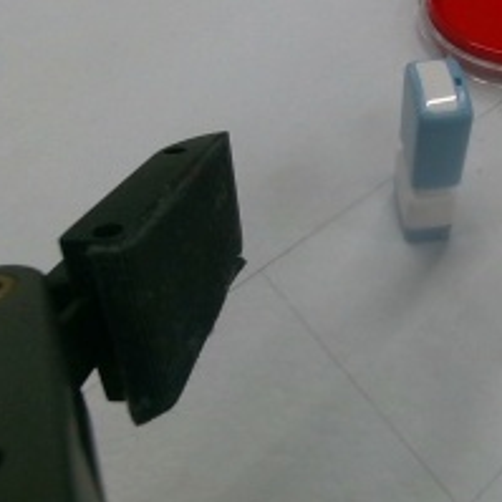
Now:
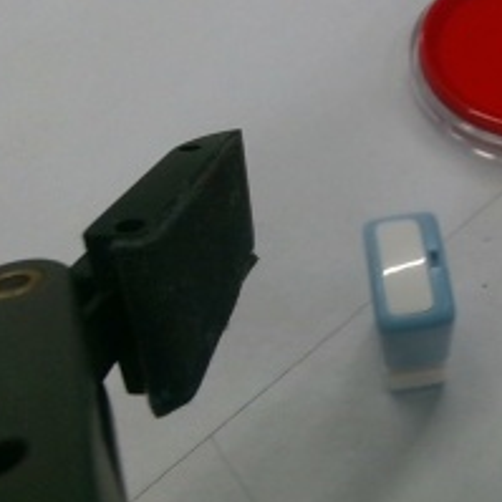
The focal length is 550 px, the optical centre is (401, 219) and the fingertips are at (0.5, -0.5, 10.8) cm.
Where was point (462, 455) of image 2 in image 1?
[465, 284]
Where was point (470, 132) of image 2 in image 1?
[469, 61]
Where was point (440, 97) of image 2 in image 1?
[444, 34]
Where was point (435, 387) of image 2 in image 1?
[443, 233]
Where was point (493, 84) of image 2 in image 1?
[485, 27]
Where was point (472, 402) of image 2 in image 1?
[471, 249]
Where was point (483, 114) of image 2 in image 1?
[479, 45]
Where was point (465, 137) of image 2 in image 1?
[464, 66]
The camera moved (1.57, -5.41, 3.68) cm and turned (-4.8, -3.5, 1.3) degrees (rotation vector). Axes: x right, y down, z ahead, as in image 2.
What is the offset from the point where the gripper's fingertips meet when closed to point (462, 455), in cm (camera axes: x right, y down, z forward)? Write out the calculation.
Match in image 1: (465, 284)
Lens distortion: small
Without the rotation = (465, 284) rotated by (4.8, 3.5, -1.3) degrees = (500, 236)
Parallax in y = 236 - 455 = -219 px
Pixels from centre = 236 - 219 = 17 px
Depth = (focal length * move down - pixels from centre * move ahead) / parallax = (550 * (-5.41) - 17 * 3.68) / (-219) = (-2975.5 - 62.56) / (-219) = -3038.06 / (-219) = 13.9 cm
Right of the camera = (x - centre x) * depth / focal length = (462 - 401) * 13.9 / 550 = 1.5 cm
Down from the camera = (y - centre y) * depth / focal length = (455 - 219) * 13.9 / 550 = 6.0 cm
Offset = (right, down, depth) - fingertips = (1.5, 6.0, 13.9) - (0.5, -0.5, 10.8) = (1.0, 6.5, 3.1) cm
Between the fingers? no
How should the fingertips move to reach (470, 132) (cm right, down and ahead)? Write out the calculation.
Match in image 1: (469, 61)
Lens distortion: small
Without the rotation = (469, 61) rotated by (4.8, 3.5, -1.3) degrees = (502, 6)
Parallax in y = 6 - 132 = -126 px
Pixels from centre = 6 - 219 = -213 px
Depth = (focal length * move down - pixels from centre * move ahead) / parallax = (550 * (-5.41) - (-213) * 3.68) / (-126) = (-2975.5 - (-783.84)) / (-126) = -2191.66 / (-126) = 17.4 cm
Right of the camera = (x - centre x) * depth / focal length = (470 - 401) * 17.4 / 550 = 2.2 cm
Down from the camera = (y - centre y) * depth / focal length = (132 - 219) * 17.4 / 550 = -2.8 cm
Offset = (right, down, depth) - fingertips = (2.2, -2.8, 17.4) - (0.5, -0.5, 10.8) = (1.7, -2.3, 6.6) cm
Between the fingers? no
